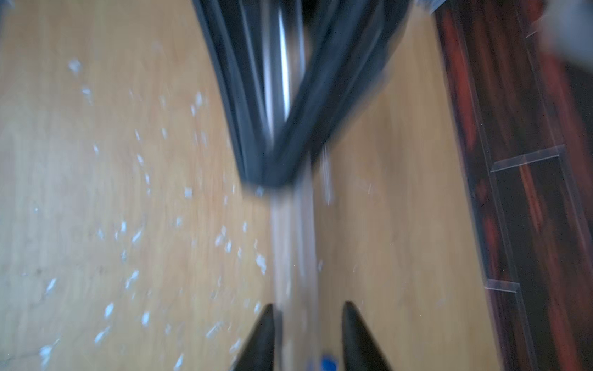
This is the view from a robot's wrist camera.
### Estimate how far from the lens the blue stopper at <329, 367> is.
roughly 289 millimeters

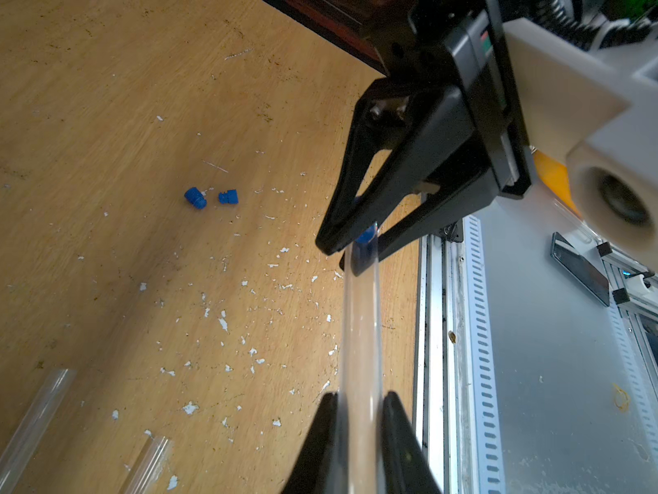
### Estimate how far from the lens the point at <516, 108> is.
roughly 104 millimeters

